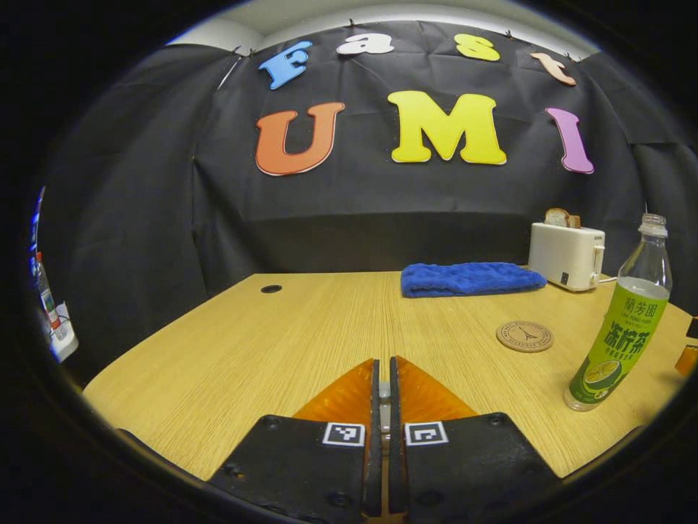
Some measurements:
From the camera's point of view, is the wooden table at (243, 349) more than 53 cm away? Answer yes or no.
no
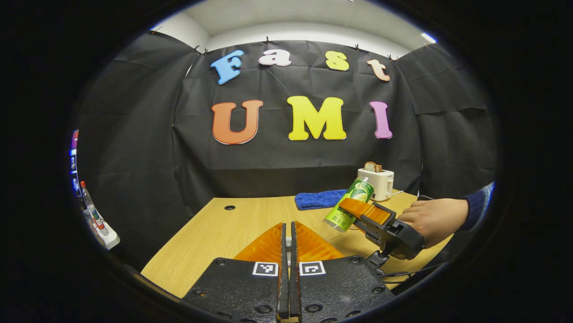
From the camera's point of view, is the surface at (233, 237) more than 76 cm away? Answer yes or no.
no
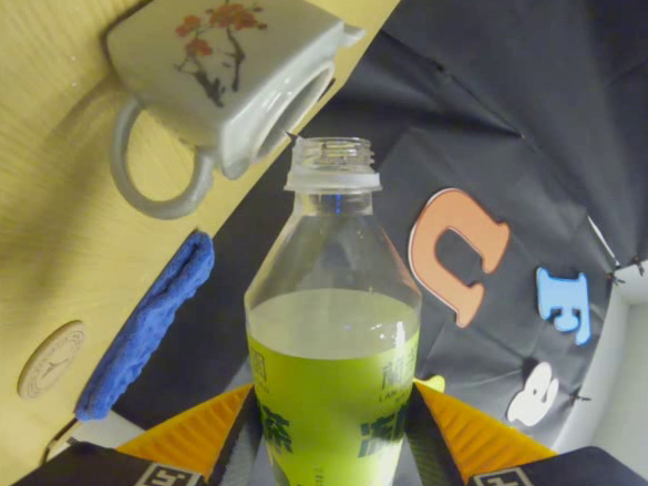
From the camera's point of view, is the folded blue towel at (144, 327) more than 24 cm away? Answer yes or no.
yes
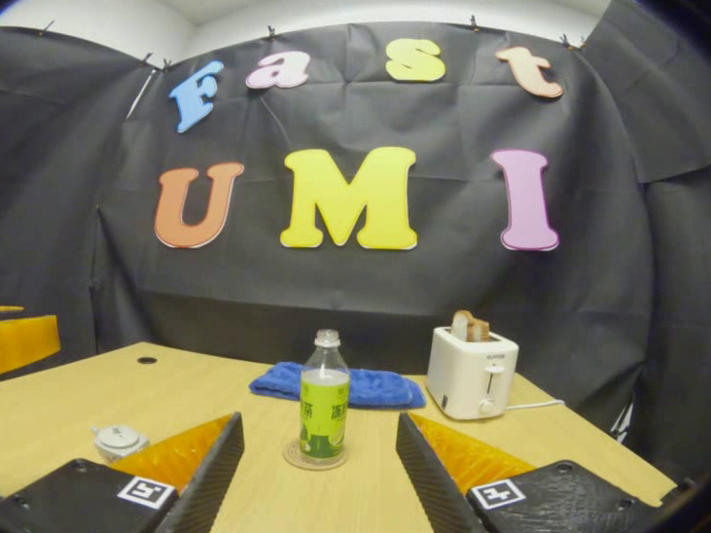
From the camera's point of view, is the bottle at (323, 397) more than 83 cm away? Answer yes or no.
no
